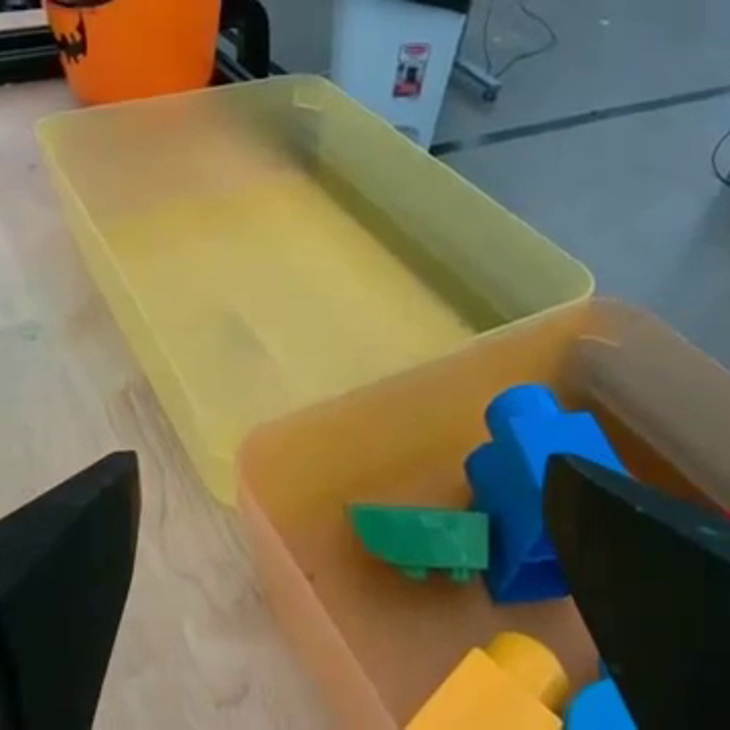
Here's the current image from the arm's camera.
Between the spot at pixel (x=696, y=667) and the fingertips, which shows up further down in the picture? the spot at pixel (x=696, y=667)
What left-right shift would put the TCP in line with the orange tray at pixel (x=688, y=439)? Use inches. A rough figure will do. right: 6
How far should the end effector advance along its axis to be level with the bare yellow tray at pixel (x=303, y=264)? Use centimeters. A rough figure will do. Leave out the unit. 29
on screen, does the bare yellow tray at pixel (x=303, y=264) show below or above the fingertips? above
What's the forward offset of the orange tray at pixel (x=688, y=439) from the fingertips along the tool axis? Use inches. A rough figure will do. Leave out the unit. 6
